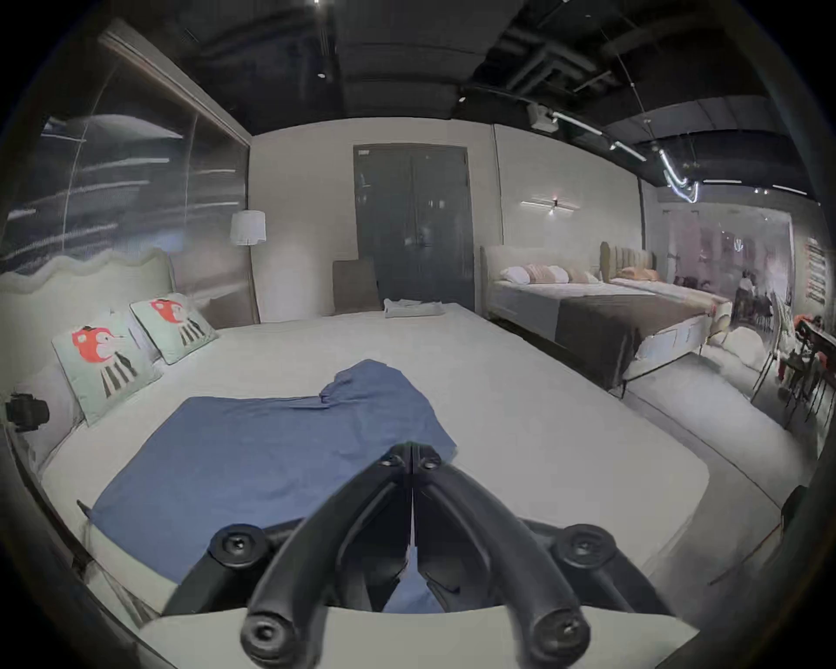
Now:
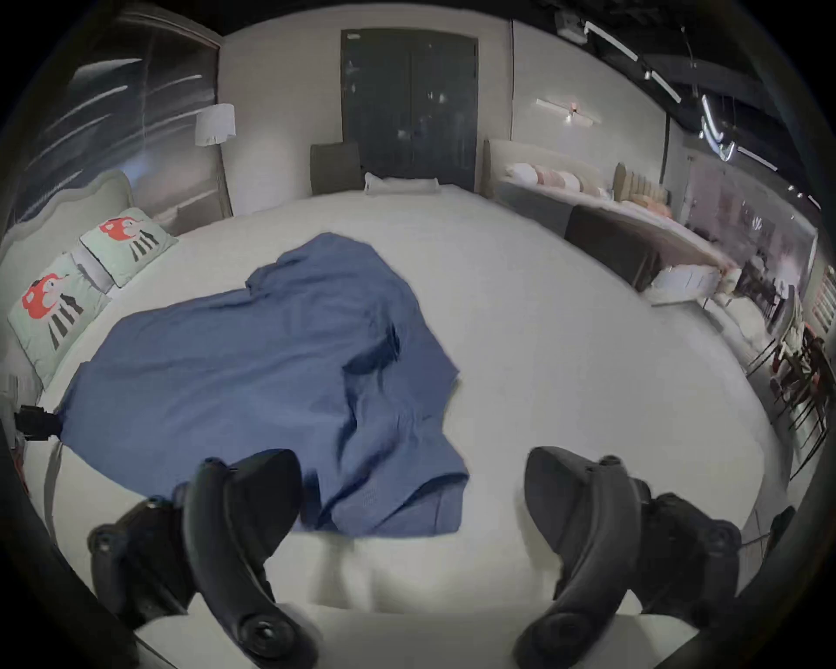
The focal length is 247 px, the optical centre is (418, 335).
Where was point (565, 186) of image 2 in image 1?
[555, 280]
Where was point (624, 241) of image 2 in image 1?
[606, 325]
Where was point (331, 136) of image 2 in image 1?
[347, 246]
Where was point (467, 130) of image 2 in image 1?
[465, 240]
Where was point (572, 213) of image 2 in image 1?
[560, 307]
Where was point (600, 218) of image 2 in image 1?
[584, 308]
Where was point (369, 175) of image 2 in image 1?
[387, 301]
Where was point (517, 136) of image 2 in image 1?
[508, 237]
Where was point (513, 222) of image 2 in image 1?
[501, 339]
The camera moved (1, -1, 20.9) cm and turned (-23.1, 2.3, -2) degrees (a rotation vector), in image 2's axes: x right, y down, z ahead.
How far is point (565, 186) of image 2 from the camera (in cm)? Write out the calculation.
Same point in image 1: (555, 280)
Lens distortion: too large to triangulate
Depth ≈ 203.9 cm
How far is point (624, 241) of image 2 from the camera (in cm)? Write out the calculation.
Same point in image 1: (606, 325)
Lens distortion: too large to triangulate
Depth ≈ 97.2 cm
